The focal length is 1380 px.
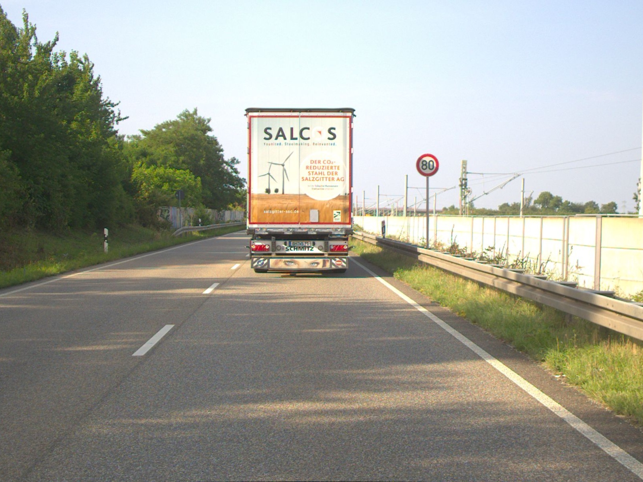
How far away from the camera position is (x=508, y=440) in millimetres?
9600

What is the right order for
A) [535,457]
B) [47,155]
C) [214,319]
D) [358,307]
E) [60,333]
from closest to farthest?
[535,457], [60,333], [214,319], [358,307], [47,155]

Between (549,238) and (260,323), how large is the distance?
49.1 m

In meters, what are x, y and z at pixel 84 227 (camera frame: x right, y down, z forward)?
(-11.15, -0.65, 64.83)

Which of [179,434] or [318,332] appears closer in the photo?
[179,434]

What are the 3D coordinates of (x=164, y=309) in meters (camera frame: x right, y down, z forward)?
(-2.55, 1.11, 22.40)

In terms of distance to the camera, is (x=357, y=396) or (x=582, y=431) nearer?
(x=582, y=431)

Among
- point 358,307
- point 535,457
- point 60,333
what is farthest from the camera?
point 358,307

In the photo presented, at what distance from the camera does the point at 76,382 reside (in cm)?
1244

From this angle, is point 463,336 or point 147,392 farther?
point 463,336

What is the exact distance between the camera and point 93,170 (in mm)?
69359

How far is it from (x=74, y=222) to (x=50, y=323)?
39.9 meters

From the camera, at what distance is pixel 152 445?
909cm

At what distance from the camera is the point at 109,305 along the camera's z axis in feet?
76.7

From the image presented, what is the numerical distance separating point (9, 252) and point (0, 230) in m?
1.38

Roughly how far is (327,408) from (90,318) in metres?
9.77

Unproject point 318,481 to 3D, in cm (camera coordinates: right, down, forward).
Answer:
(-2, 139, 804)

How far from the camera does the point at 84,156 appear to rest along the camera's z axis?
65977mm

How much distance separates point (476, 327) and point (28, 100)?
36879 mm

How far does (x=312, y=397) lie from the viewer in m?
11.6

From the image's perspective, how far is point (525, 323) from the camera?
696 inches

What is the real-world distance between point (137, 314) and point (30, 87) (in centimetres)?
3642

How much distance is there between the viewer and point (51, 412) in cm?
1052
